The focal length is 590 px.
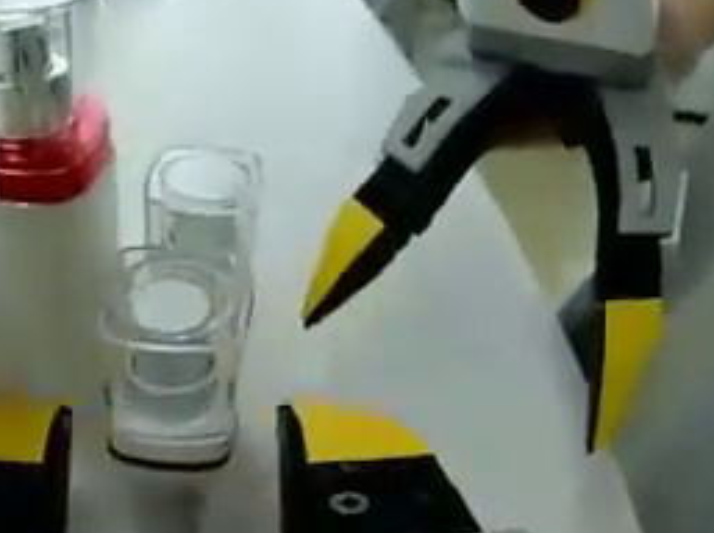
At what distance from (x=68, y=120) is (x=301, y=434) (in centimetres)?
9.2

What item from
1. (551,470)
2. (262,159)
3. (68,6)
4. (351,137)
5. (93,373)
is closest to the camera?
(68,6)

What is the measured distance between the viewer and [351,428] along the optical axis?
10.4 centimetres

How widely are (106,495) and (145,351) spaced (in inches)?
4.73

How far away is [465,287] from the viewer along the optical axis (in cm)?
32.1

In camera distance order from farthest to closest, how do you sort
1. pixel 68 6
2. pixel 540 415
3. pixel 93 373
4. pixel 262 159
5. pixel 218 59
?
pixel 218 59 > pixel 262 159 > pixel 540 415 > pixel 93 373 > pixel 68 6

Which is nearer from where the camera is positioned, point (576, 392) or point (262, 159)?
point (576, 392)

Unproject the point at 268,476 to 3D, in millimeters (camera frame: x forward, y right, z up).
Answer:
(213, -29, -80)

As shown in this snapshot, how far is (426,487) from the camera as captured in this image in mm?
87

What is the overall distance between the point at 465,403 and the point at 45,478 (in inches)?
8.08

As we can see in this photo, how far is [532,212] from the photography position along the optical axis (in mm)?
1885

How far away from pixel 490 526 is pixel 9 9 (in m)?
0.23

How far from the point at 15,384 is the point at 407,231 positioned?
0.15 metres

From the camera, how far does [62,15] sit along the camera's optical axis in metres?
0.11

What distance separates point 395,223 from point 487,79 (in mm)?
68

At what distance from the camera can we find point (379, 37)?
2.114ft

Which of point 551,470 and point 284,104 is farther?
point 284,104

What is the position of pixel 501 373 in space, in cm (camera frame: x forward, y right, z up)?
(27.6, 7.1, -5.2)

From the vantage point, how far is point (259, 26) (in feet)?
2.02

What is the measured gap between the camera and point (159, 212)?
0.13 metres

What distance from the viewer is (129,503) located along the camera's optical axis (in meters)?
0.19

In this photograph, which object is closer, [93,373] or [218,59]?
[93,373]

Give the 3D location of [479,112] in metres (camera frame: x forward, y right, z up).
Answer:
(0.222, 0.049, 0.057)
